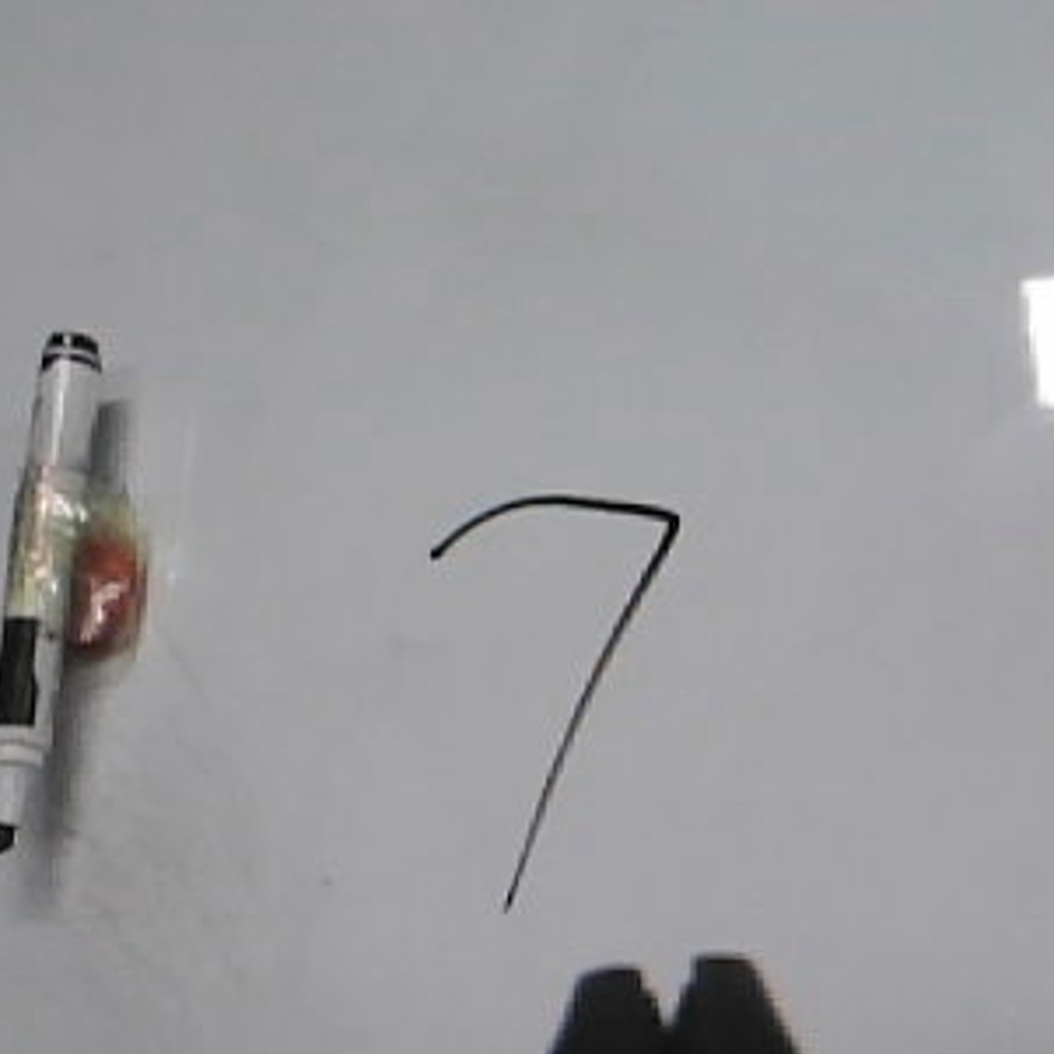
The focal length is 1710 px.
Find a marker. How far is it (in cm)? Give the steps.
Pixel: (47, 505)
Endpoints: (1, 853), (73, 333)
Apparent size = √((73 − 1)² + (853 − 333)²) = 525 px
Real size ≈ 13.5 cm
Distance from the camera = focal length × real size ÷ apparent size = 1710 × 13.5 ÷ 525 = 44.0 cm
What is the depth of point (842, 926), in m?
0.34
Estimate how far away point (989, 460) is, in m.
0.36
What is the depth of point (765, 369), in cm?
39.0
